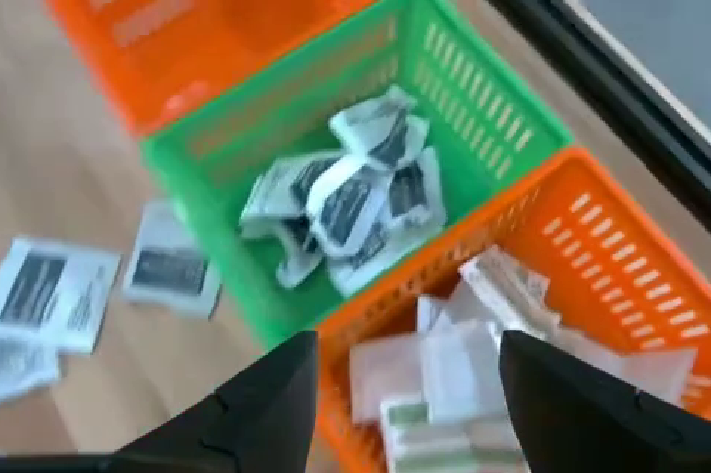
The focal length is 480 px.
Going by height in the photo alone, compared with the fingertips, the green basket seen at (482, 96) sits higher.
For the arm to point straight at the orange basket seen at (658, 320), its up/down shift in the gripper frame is 3.9 cm down.
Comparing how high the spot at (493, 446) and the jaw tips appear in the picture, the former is lower.
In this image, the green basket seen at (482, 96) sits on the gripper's right.
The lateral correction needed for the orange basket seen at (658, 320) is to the right.
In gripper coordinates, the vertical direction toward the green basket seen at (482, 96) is up.
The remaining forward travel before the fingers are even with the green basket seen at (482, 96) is 14.4 cm.
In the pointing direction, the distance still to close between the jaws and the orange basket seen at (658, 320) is 9.2 cm.
